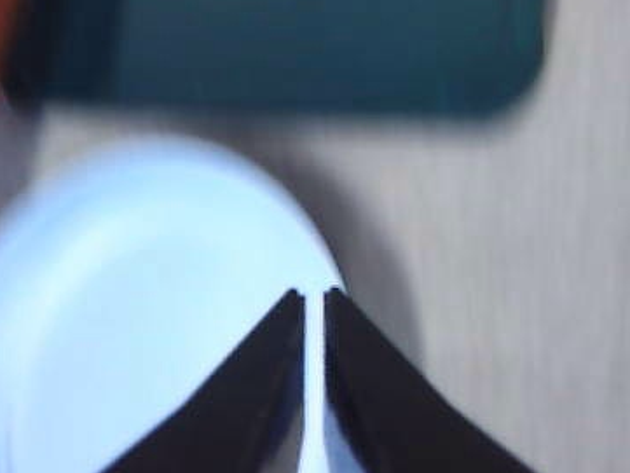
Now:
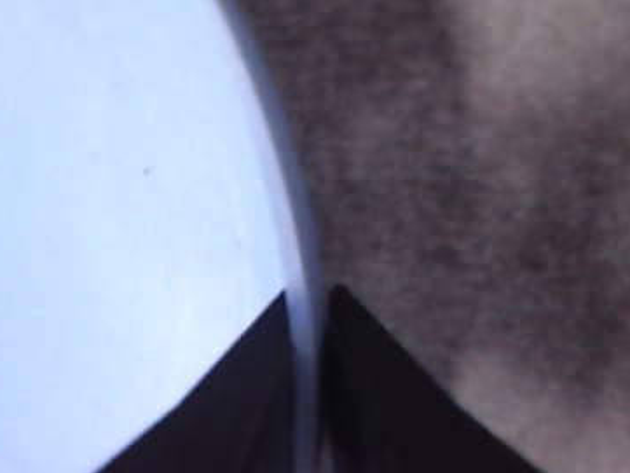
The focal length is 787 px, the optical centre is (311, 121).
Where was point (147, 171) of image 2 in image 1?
hidden
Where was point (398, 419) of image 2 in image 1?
on the gripper
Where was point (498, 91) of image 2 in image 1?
[418, 345]
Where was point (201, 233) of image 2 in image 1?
hidden
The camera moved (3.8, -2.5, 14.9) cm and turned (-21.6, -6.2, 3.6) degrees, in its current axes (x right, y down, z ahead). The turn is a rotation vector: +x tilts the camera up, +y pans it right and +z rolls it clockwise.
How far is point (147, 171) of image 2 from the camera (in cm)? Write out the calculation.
Same point in image 1: hidden, so can't triangulate
Depth ≈ 14.3 cm
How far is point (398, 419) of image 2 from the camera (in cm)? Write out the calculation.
Same point in image 1: it moves with the camera, so can't triangulate
Depth ≈ 8.2 cm
